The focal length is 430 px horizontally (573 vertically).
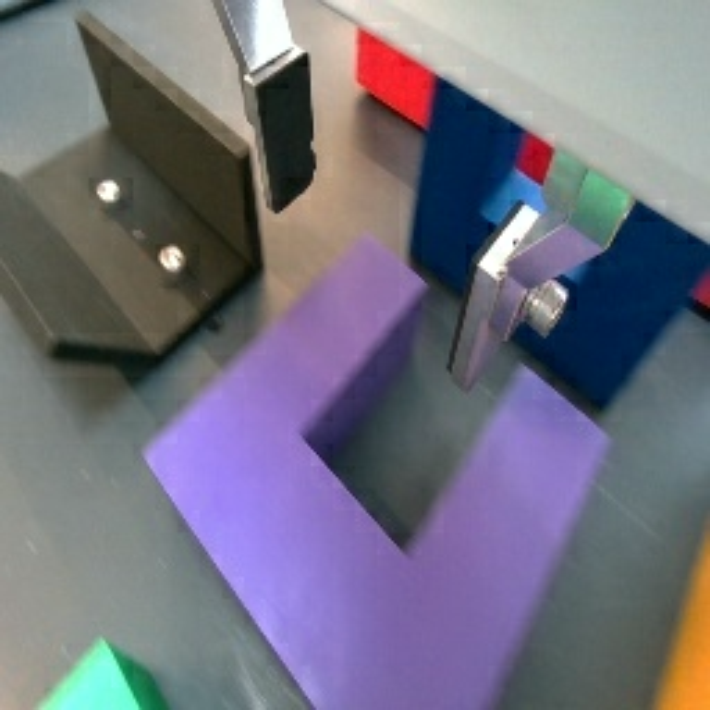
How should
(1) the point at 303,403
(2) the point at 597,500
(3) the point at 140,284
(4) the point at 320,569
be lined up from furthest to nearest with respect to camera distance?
(3) the point at 140,284
(2) the point at 597,500
(1) the point at 303,403
(4) the point at 320,569

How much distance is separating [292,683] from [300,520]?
40 mm

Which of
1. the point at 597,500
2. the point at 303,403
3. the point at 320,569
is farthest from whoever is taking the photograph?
the point at 597,500

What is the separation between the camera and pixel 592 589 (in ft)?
0.463

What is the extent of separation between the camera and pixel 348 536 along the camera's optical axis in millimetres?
116

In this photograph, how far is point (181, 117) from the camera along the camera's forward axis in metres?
0.174

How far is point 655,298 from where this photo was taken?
13.8cm

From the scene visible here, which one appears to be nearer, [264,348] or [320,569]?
[320,569]

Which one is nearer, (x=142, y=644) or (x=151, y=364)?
(x=142, y=644)

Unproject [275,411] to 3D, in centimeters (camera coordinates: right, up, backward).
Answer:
(-2.2, -1.3, -13.3)

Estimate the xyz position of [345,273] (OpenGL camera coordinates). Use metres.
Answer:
(-0.001, 0.023, -0.160)

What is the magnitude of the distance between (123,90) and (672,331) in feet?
0.873

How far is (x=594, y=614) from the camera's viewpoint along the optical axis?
0.138 m

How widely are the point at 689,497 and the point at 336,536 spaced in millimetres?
134

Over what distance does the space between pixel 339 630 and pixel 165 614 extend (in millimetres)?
62

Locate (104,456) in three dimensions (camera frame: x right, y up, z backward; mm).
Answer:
(-88, -28, -156)

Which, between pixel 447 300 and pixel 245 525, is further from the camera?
pixel 447 300

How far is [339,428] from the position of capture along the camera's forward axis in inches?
6.04

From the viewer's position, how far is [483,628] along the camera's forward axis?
10.7 cm

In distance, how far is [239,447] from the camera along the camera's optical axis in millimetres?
127

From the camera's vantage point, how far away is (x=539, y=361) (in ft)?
0.600

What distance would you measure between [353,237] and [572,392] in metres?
0.111
